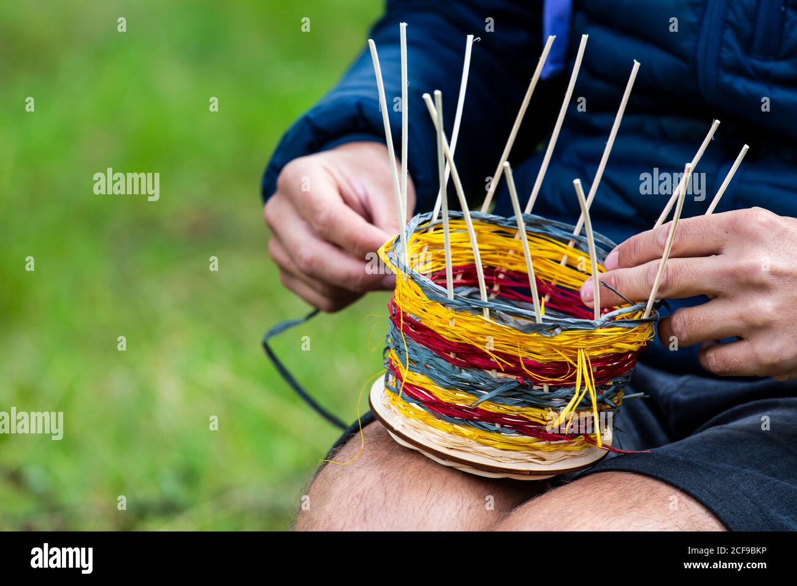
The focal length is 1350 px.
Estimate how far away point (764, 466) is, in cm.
80.2
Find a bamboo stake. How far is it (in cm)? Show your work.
Position in the image: (390, 149)
Opposite edges: (371, 39), (408, 267)
Apparent size = √((408 − 371)² + (267 − 39)²) = 231 px
Actual size ≈ 13.3 cm
Depth = focal length × actual size ÷ apparent size = 1350 × 13.3 ÷ 231 = 77.7 cm
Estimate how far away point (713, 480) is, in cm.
76.5
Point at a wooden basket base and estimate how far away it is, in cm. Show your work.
Position in the image: (473, 459)
Opposite edges: (375, 416), (588, 466)
Apparent size = √((588 − 375)² + (466 − 416)²) = 219 px
Actual size ≈ 12.8 cm
Depth = focal length × actual size ÷ apparent size = 1350 × 12.8 ÷ 219 = 78.9 cm
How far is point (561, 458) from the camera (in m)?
0.791
